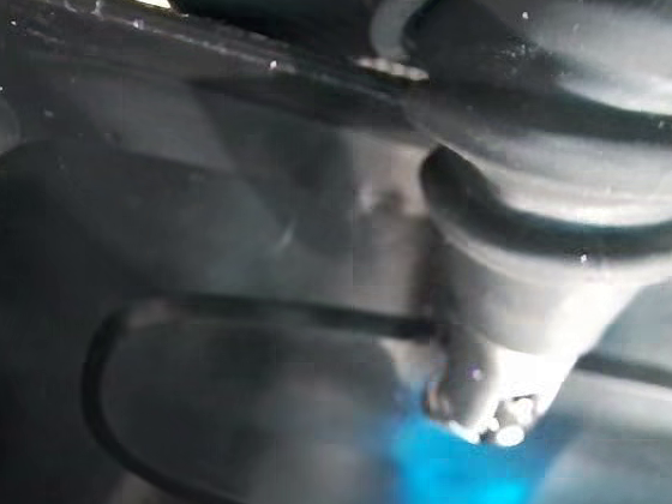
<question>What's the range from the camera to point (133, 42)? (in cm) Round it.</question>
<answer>About 10cm from the camera.</answer>
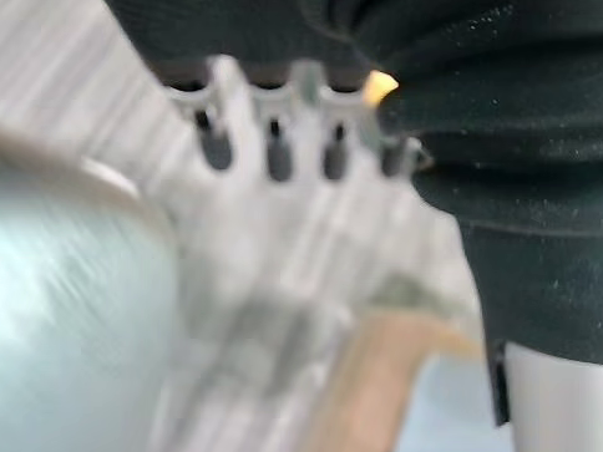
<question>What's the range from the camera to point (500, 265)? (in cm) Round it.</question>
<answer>About 7cm from the camera.</answer>
